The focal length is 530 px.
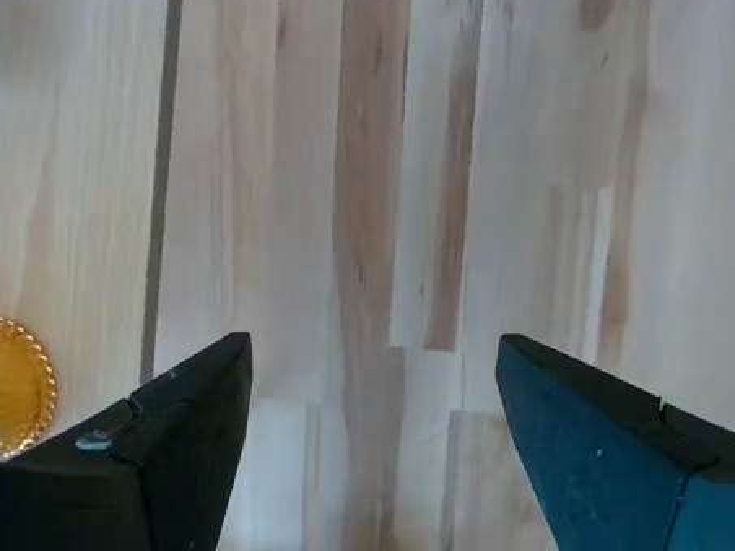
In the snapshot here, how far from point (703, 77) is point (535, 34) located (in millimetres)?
99

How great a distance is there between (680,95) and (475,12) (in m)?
0.13

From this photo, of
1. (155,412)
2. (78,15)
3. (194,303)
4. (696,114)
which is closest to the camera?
(155,412)

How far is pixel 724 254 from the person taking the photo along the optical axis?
0.33 metres

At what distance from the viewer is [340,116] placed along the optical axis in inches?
13.71

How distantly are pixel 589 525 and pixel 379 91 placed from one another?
1.006 ft

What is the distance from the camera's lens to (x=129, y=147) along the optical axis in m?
0.22

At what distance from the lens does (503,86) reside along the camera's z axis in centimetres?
33.5

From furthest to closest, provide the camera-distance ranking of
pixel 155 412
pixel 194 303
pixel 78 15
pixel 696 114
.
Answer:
pixel 194 303 > pixel 696 114 > pixel 78 15 > pixel 155 412

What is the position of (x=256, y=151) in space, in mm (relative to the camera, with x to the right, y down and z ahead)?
(-77, -85, 358)

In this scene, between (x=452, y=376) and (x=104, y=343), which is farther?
(x=452, y=376)

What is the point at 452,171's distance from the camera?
345 millimetres

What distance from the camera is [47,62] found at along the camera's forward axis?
0.21m

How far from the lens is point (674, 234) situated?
0.33 metres

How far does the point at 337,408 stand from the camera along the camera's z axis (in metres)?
0.37

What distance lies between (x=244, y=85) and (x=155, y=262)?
0.18 metres

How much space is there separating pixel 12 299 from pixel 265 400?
19.1cm

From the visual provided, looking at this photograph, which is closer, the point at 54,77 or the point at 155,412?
the point at 155,412

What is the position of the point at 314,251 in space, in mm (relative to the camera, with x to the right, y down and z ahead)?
(-37, -17, 362)

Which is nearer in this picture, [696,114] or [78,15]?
[78,15]

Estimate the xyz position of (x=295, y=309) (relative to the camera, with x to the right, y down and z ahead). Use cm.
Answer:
(-5.2, 2.4, 36.9)

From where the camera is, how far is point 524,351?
98 millimetres

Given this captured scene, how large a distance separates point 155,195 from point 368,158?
0.17 meters
